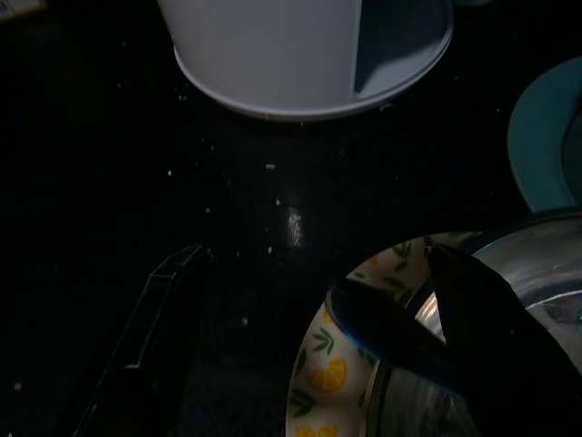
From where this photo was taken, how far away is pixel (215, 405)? 17.9 centimetres
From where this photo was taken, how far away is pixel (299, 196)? 24.2 centimetres
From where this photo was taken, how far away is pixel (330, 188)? 24.3 centimetres
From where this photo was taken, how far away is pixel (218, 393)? 18.2 centimetres
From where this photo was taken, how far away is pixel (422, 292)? 14.8 centimetres
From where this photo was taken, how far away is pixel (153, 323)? 6.9 centimetres
